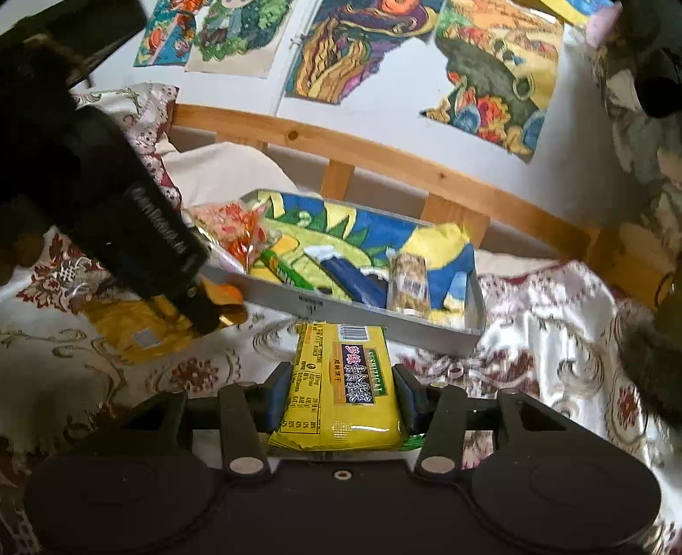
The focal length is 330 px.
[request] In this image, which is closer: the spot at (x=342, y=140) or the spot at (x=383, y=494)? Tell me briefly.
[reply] The spot at (x=383, y=494) is in front.
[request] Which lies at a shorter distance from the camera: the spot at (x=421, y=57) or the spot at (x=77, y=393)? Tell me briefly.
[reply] Closer: the spot at (x=77, y=393)
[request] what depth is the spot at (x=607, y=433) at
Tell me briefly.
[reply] About 181 mm from the camera.
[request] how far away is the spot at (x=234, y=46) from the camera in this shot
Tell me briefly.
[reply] Depth: 599 mm.
